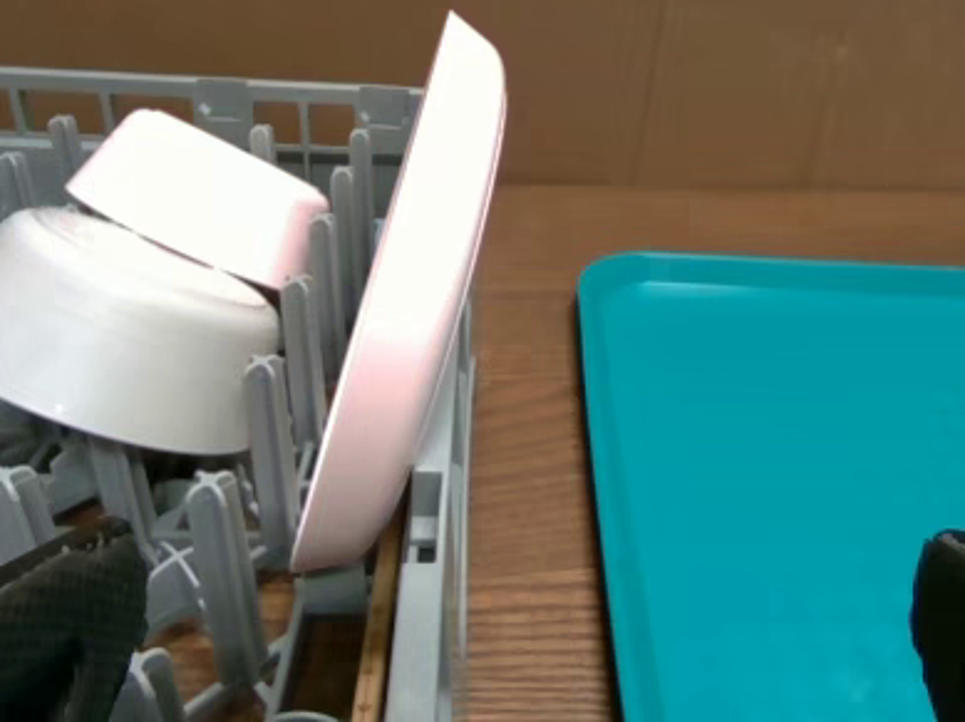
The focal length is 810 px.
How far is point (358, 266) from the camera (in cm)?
40.2
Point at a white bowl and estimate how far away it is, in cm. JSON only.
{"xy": [164, 179], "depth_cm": 33.5}
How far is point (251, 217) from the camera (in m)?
0.345
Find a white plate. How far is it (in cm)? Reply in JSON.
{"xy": [418, 286], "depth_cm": 18.1}
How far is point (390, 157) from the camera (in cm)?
48.8
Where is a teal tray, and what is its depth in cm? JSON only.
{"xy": [847, 408], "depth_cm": 40.0}
